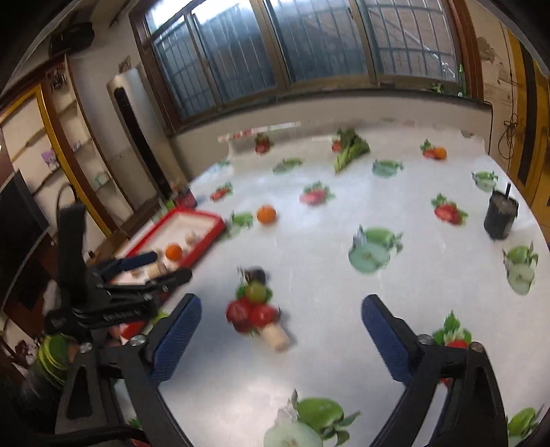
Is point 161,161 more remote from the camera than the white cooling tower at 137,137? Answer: Yes
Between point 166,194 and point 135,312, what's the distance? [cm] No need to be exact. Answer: They're about 214 cm apart.
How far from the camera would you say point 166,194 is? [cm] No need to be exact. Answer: Approximately 193 cm.
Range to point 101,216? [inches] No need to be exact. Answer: About 61 in.
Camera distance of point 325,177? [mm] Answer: Somewhere near 467 mm.
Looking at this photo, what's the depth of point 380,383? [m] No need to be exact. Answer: 0.16 m from the camera.
